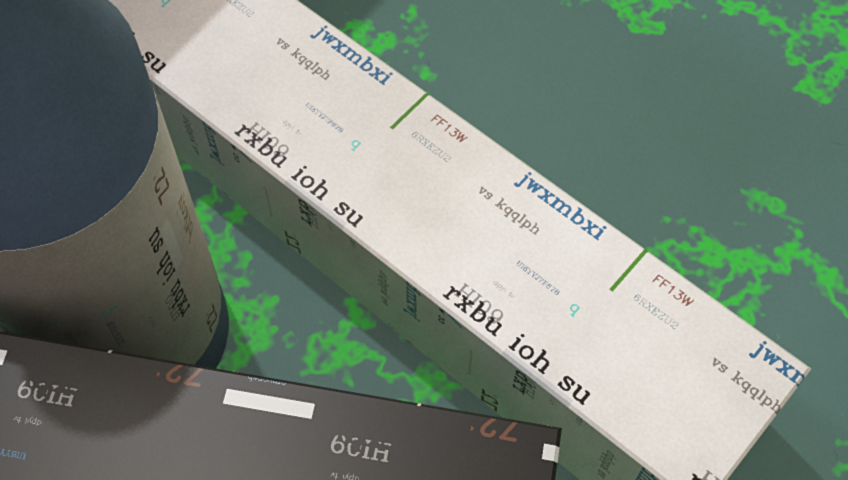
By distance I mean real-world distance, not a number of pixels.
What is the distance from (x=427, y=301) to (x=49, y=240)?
0.10m

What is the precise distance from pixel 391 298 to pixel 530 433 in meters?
0.09

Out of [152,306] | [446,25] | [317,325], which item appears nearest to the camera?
[152,306]

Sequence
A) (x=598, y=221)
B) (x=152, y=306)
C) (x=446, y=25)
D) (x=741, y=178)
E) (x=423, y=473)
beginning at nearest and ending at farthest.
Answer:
(x=423, y=473) < (x=152, y=306) < (x=598, y=221) < (x=741, y=178) < (x=446, y=25)

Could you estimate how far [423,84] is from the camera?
0.35 m

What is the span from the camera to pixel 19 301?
9.38 inches

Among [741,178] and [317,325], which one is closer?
[317,325]

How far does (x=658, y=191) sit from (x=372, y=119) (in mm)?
88

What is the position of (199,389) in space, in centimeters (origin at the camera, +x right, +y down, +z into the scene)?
(-4.2, 2.8, 22.5)

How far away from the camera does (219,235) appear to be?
0.33 meters

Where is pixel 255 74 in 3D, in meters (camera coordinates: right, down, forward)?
(-0.044, -0.043, 0.308)

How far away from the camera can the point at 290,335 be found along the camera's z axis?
1.036ft

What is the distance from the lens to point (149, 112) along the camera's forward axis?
22.4cm

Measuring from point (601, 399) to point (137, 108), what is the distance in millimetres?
121

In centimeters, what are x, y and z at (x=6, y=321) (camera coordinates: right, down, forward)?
(-8.8, 1.7, 25.2)

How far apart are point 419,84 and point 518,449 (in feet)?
0.52

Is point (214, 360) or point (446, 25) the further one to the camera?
point (446, 25)

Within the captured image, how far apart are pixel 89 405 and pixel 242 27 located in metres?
0.13

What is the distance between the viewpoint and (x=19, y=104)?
0.638 feet

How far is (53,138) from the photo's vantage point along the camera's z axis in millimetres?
201

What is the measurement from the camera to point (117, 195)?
22.1 cm

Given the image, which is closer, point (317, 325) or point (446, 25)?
point (317, 325)

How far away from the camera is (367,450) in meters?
0.22
